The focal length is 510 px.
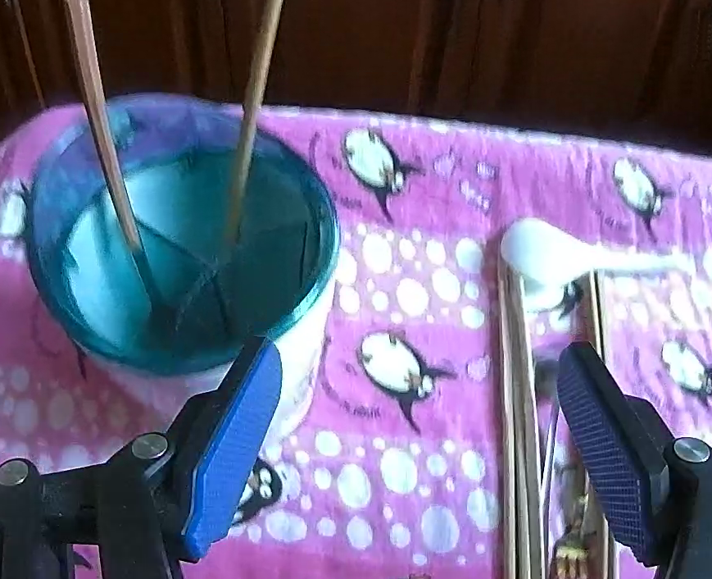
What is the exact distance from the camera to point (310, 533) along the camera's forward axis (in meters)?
0.224

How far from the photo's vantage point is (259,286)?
0.658ft

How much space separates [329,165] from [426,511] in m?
0.221

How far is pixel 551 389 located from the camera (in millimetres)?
271

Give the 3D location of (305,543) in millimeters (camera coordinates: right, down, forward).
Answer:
(-27, 122, 220)

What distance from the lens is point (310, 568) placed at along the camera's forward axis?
0.213 m

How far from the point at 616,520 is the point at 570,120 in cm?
86.9

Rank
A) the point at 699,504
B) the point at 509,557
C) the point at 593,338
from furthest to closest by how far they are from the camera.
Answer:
the point at 593,338
the point at 509,557
the point at 699,504

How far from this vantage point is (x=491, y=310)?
0.999 feet

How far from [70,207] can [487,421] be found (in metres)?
0.228

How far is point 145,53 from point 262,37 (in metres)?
0.701

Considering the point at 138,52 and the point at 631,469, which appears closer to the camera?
the point at 631,469

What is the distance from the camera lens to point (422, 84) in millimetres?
776

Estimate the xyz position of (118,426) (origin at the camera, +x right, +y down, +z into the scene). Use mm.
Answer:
(-131, 77, 250)

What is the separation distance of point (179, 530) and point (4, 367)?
0.269 metres

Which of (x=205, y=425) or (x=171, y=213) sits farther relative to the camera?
(x=171, y=213)

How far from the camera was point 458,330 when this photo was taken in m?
0.296

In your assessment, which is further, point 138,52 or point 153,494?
point 138,52

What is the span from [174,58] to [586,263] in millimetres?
730

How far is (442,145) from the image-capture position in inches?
12.86

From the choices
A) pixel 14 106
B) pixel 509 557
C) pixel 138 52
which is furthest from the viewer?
pixel 14 106

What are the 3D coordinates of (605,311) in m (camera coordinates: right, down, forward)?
(0.163, 0.018, 0.304)

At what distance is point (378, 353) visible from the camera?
0.940 feet
